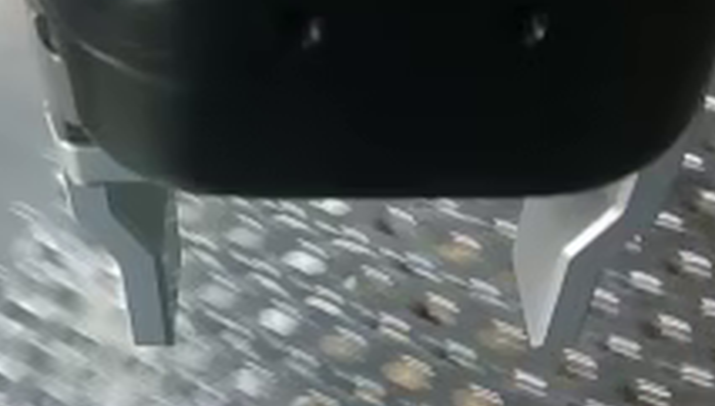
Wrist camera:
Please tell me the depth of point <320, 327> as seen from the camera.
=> 293mm
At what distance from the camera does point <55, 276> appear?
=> 299mm
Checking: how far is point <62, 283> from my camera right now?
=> 298mm
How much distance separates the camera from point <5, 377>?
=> 288mm
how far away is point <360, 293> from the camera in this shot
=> 297mm
